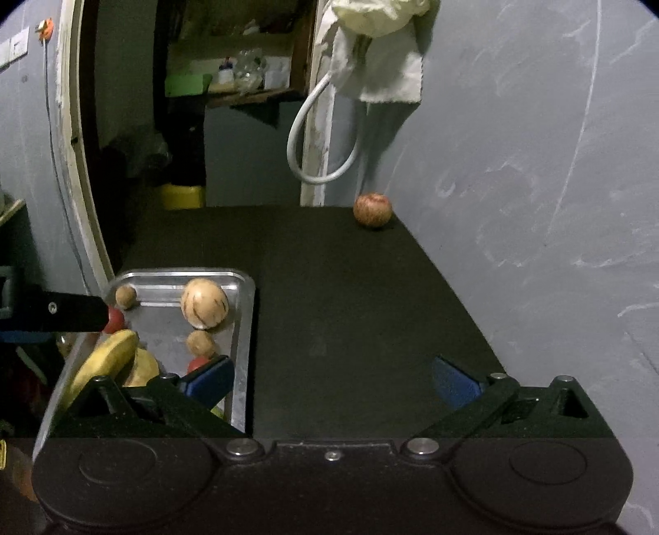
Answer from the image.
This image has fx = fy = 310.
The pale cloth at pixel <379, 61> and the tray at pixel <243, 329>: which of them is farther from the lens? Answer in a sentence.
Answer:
Of the pale cloth at pixel <379, 61> and the tray at pixel <243, 329>, the more remote from the camera is the pale cloth.
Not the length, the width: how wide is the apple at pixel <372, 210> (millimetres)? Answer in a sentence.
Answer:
The apple at pixel <372, 210> measures 71 millimetres across.
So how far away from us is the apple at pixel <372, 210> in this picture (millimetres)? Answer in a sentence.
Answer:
In camera coordinates, the apple at pixel <372, 210> has a depth of 514 millimetres.
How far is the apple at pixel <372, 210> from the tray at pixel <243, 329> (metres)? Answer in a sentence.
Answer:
A straight line from the apple at pixel <372, 210> to the tray at pixel <243, 329> would be 0.313 metres long.
